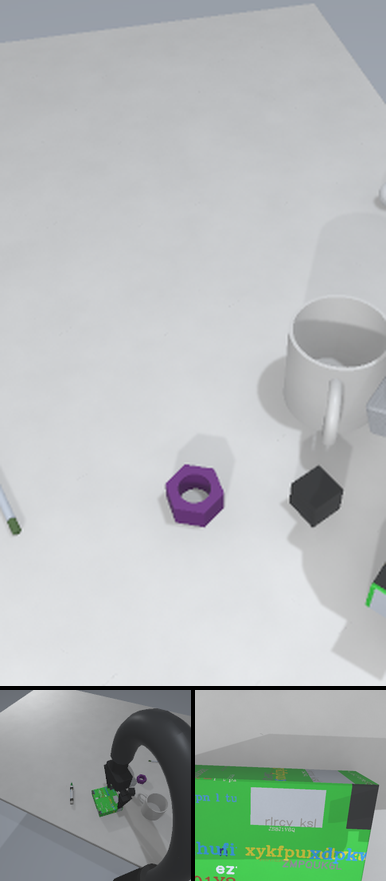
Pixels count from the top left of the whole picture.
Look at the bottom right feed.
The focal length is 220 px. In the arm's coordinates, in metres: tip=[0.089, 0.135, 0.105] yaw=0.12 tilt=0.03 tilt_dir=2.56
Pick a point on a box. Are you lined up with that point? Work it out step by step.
Box: pixel (256, 827)
Going straight down, the gripper lands at: (294, 839)
Offset right in the image ≈ -0.018 m
Offset up in the image ≈ 0.006 m
Image right, in the arm's axes = (cos(yaw), sin(yaw)) = (cos(0.12), sin(0.12)) = (0.993, 0.120)
Image up, in the arm's axes = (-sin(yaw), cos(yaw)) = (-0.120, 0.993)
Move = offset right × image right + offset up × image up = -0.018 × (0.993, 0.120) + 0.006 × (-0.120, 0.993) = (-0.019, 0.004) m
Goal = tip + move = (0.089, 0.135) + (-0.019, 0.004) = (0.070, 0.139) m
Distance to move = √((-0.019)² + 0.004²) = 0.019 m
Lined up (within 0.02 m)? 0.019 < 0.02, so yes
